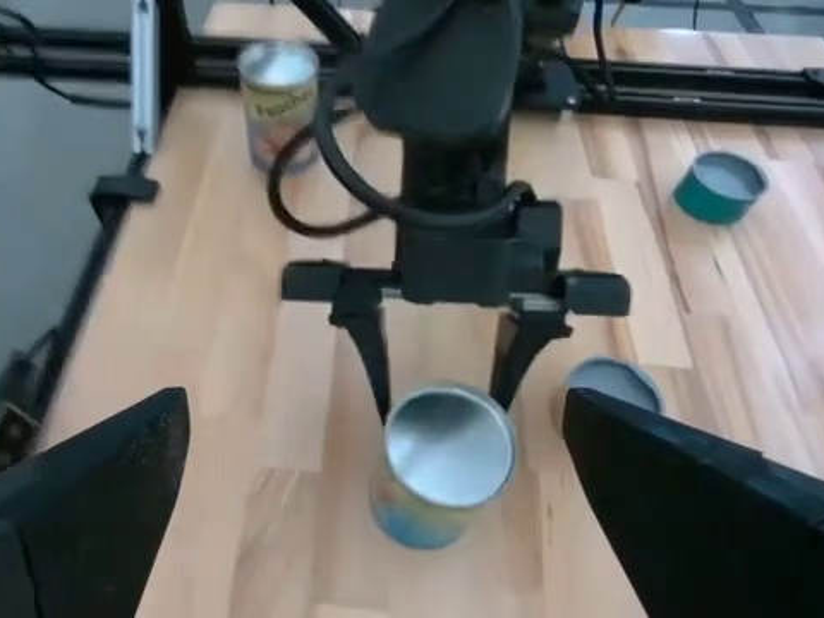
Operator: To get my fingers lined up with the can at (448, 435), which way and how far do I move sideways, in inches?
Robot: Estimate: 1.9 in right.
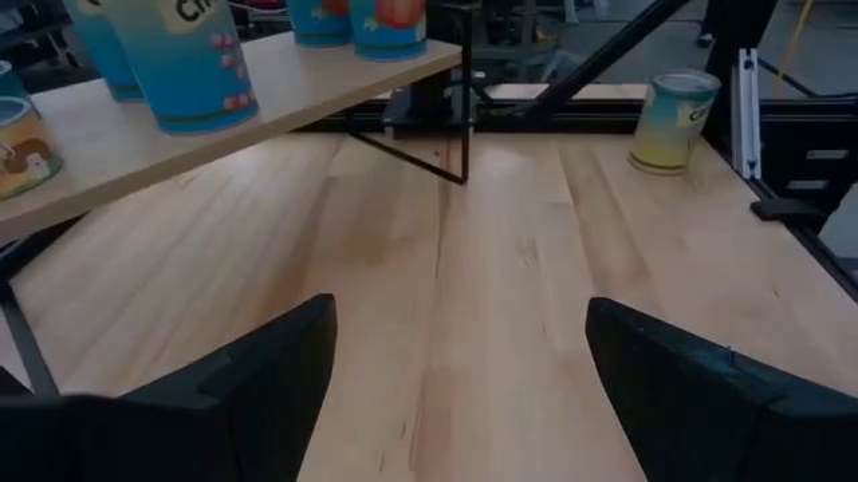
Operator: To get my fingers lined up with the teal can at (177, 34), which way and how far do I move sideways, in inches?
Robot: Estimate: 6.2 in left.
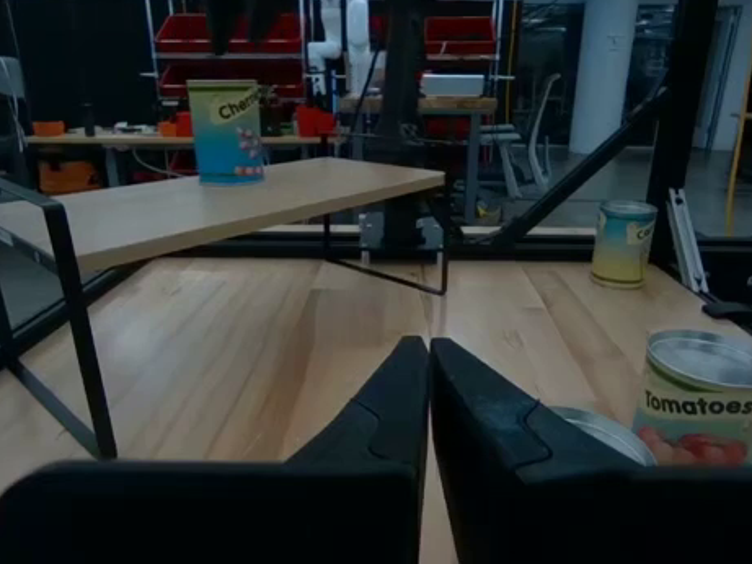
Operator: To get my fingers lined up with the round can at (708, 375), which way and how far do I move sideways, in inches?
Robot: Estimate: 6.7 in right.
